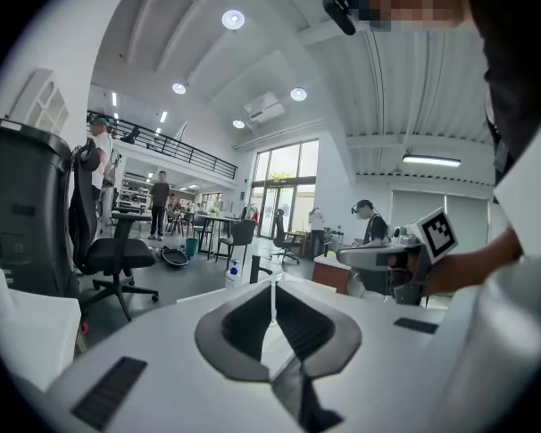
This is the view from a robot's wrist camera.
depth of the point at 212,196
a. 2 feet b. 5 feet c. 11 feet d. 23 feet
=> d. 23 feet
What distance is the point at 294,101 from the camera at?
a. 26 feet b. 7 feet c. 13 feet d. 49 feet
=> c. 13 feet
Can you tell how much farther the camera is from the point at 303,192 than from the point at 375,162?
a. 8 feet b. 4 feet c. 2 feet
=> a. 8 feet
